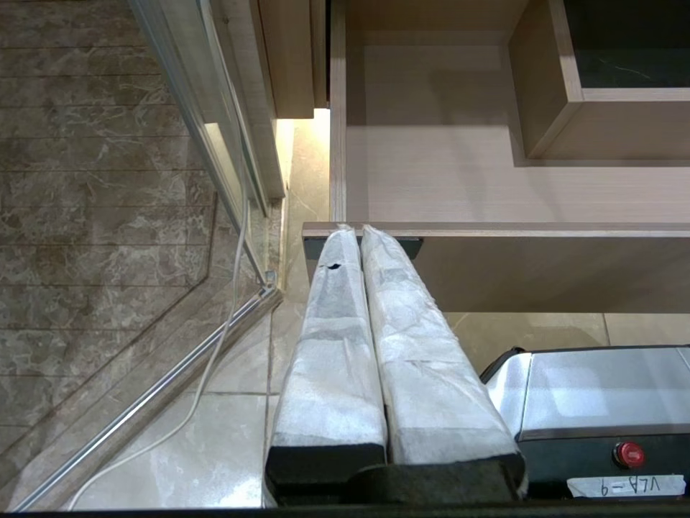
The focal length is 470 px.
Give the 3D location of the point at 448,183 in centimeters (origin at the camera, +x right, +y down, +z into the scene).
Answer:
(12.2, -9.2, 57.4)

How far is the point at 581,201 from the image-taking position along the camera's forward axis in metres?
0.575

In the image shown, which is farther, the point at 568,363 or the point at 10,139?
the point at 10,139

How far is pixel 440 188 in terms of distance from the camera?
1.871 feet

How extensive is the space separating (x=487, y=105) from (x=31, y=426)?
773 mm

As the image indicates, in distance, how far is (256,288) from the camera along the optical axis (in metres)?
0.717

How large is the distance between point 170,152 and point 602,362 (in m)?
0.732

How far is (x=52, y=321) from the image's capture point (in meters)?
0.679

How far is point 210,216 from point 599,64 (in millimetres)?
630

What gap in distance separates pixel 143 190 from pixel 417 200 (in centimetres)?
49.4

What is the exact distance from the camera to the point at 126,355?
67.1 centimetres

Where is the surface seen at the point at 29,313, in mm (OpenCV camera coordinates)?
(-498, 85, 681)

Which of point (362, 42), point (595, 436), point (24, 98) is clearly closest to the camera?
point (595, 436)

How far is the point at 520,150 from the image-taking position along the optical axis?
592 millimetres

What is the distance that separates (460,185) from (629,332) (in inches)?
16.38

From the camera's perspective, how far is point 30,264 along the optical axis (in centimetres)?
71.2

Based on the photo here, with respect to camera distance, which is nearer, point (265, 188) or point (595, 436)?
point (595, 436)

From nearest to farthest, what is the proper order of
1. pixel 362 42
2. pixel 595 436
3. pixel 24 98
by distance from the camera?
1. pixel 595 436
2. pixel 362 42
3. pixel 24 98

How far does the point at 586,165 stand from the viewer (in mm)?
591

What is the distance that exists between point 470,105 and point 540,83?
0.302 feet

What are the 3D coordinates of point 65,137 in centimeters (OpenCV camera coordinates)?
(-51.6, -22.3, 80.7)

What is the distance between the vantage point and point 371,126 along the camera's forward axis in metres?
0.595
